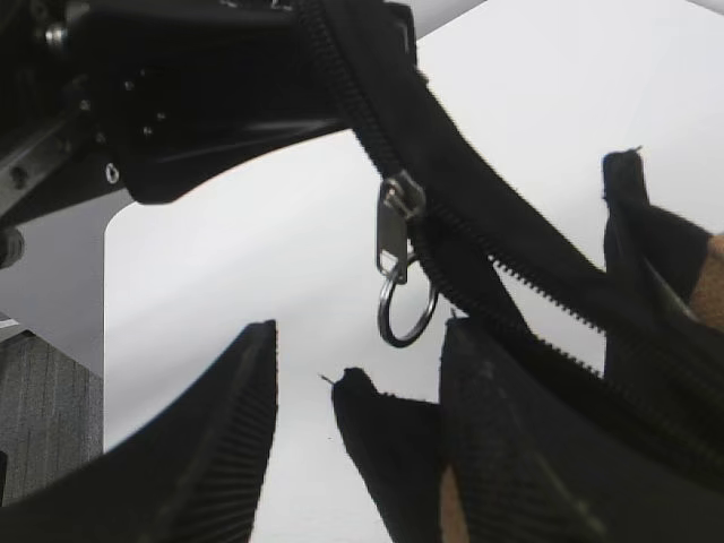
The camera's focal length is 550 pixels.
est. distance the surface at (82, 496) to the surface at (666, 167):
386 mm.
the surface at (487, 270) depth:
121 mm.
lens-to-zipper at (482, 243) distance:
115 mm.
